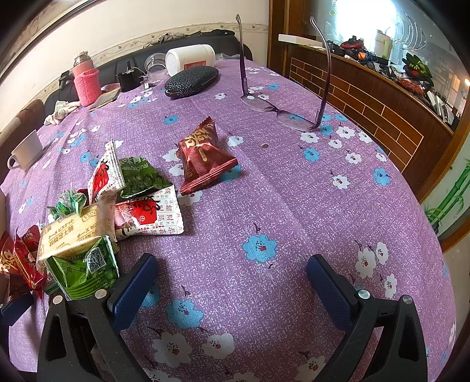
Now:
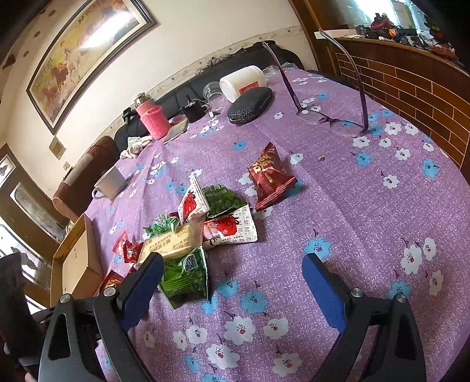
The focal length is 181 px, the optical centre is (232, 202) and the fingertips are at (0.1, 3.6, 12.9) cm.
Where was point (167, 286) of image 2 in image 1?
[73, 294]
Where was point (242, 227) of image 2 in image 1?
[163, 214]
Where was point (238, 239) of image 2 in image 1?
[158, 230]
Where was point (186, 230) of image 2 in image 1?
[92, 213]
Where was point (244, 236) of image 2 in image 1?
[166, 226]
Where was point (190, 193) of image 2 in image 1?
[103, 164]
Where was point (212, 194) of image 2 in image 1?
[130, 168]
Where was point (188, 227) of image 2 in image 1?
[95, 209]
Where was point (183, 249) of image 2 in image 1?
[90, 240]
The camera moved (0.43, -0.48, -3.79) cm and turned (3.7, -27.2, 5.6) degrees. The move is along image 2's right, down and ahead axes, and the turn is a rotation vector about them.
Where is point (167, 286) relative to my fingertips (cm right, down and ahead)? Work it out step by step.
Match in image 1: (73, 294)
Lens distortion: too large to triangulate
Depth by eye ~ 13.9 cm
Right of the camera ~ -5.7 cm
Down from the camera ~ 7.4 cm
Offset = (right, down, depth) - fingertips = (-5.7, 7.4, 13.9) - (0.1, 3.6, 12.9) = (-5.8, 3.8, 1.0) cm
Between the fingers? no
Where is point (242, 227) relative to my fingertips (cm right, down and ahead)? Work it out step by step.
Match in image 1: (163, 214)
Lens distortion: too large to triangulate
Depth by eye ~ 16.6 cm
Right of the camera = (x - centre x) * depth / focal length = (242 - 232) * 16.6 / 181 = 0.9 cm
Down from the camera = (y - centre y) * depth / focal length = (227 - 202) * 16.6 / 181 = 2.3 cm
Offset = (right, down, depth) - fingertips = (0.9, 2.3, 16.6) - (0.1, 3.6, 12.9) = (0.8, -1.3, 3.7) cm
Between the fingers? no
